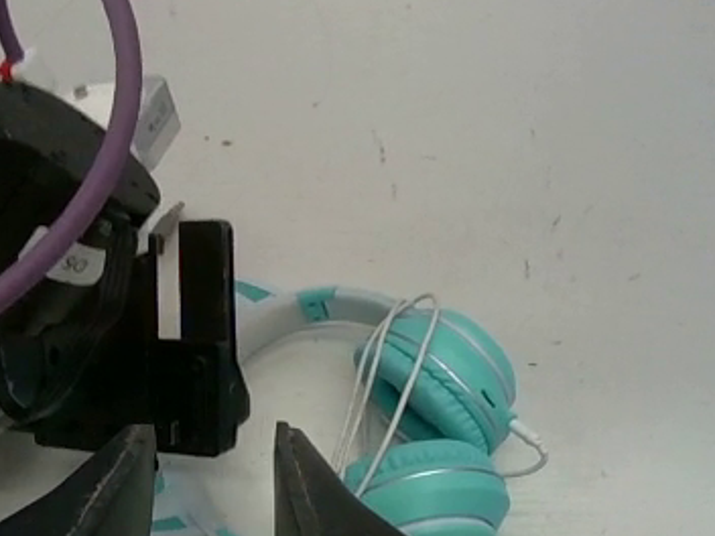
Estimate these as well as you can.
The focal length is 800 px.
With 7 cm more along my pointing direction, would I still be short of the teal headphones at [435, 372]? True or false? True.
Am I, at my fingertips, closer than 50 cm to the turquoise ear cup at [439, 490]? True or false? True.
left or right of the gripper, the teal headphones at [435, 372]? right
